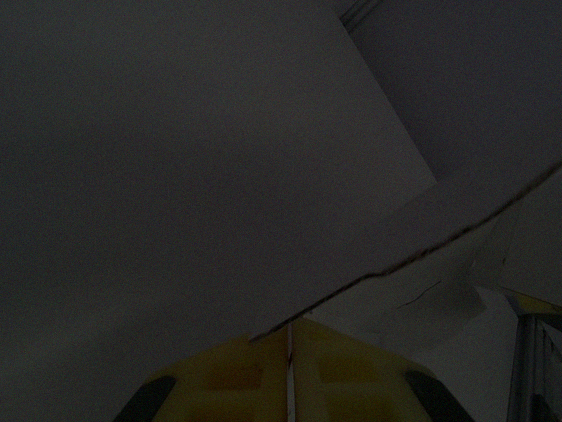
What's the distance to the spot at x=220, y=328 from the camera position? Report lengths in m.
0.225 m

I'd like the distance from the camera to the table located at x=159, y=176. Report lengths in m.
0.241 m

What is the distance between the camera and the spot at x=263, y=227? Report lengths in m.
0.293 m

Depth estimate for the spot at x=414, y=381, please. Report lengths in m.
0.060 m

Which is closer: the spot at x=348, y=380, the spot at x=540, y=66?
the spot at x=348, y=380

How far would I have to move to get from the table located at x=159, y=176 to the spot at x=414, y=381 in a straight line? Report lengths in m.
0.217 m

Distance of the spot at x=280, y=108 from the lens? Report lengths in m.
0.393 m

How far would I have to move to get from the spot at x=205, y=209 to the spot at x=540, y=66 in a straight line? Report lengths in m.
0.632 m

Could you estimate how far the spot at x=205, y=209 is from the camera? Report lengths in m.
0.257 m

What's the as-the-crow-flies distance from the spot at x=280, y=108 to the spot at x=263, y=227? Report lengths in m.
0.165 m

